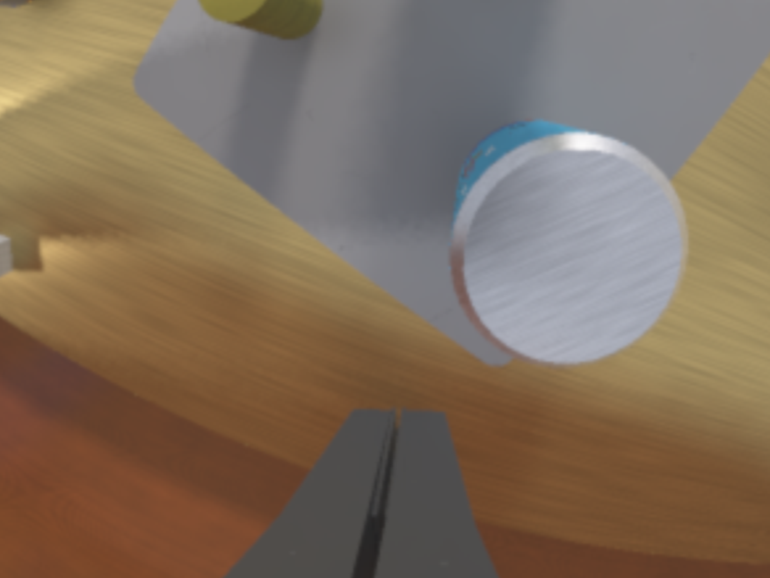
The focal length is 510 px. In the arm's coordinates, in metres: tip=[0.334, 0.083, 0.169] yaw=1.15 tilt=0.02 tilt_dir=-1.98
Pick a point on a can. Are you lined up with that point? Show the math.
Can: at (565, 244)
Where the gripper would land: (443, 222)
Offset right in the image: about 0.040 m
Offset up in the image: about 0.020 m, ignoring height (the point only appears below the landing spot because of the viewpoint)
Image right, in the arm's axes = (cos(yaw), sin(yaw)) = (cos(1.15), sin(1.15)) = (0.408, 0.913)
Image up, in the arm's axes = (-sin(yaw), cos(yaw)) = (-0.913, 0.408)
Move = offset right * image right + offset up * image up = 0.040 * (0.408, 0.913) + 0.020 * (-0.913, 0.408) = (-0.002, 0.045) m
Target = tip + move = (0.334, 0.083) + (-0.002, 0.045) = (0.332, 0.128) m
Distance to move = sqrt((-0.002)^2 + 0.045^2) = 0.045 m
Lined up (within 0.02 m)? 0.045 >= 0.02, so no
